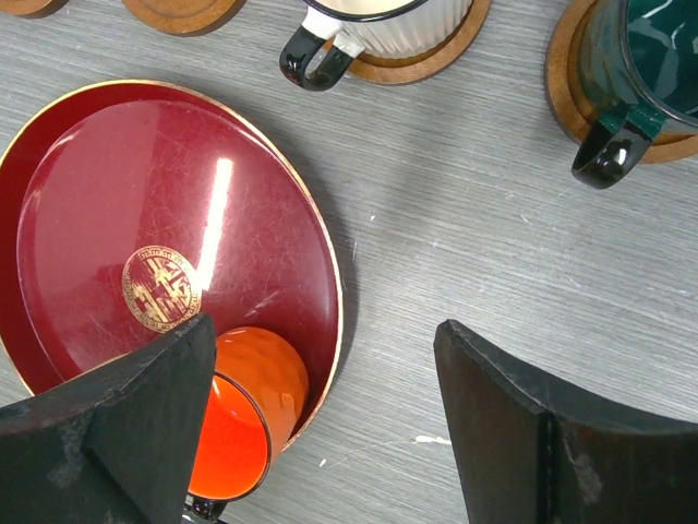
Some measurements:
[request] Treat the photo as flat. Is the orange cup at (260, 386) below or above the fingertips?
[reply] Below.
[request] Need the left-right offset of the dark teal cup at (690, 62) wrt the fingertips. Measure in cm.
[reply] 19.1 centimeters to the right.
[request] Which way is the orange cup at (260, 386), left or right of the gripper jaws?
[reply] Left.
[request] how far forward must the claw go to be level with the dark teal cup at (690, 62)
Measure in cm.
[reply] ~15.7 centimeters.
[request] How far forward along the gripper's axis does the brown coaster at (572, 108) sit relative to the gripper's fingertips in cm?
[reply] ~15.2 centimeters.
